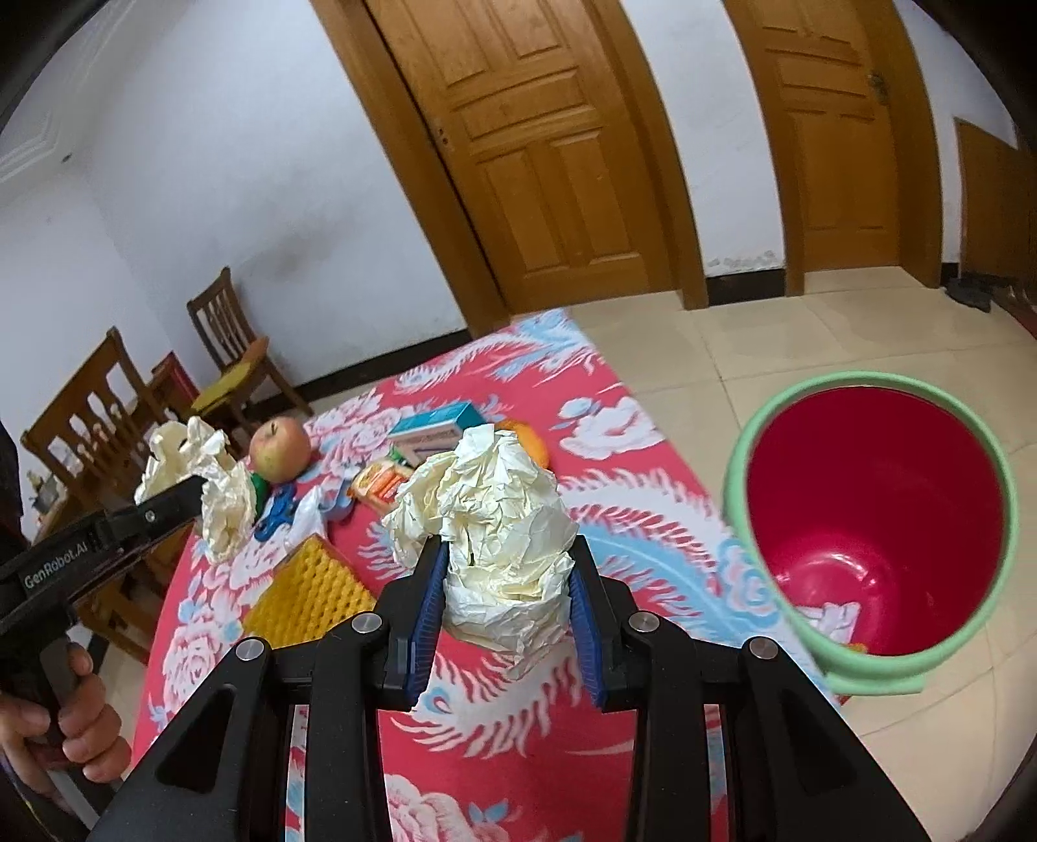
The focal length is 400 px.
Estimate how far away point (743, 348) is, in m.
1.127
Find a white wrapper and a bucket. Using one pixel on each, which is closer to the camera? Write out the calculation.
White wrapper: pixel (498, 510), depth ≈ 10.2 cm
Bucket: pixel (829, 454), depth ≈ 28.4 cm
Comparison: 10.2 < 28.4
Closer: white wrapper
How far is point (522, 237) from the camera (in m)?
1.569
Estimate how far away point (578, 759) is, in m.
0.131
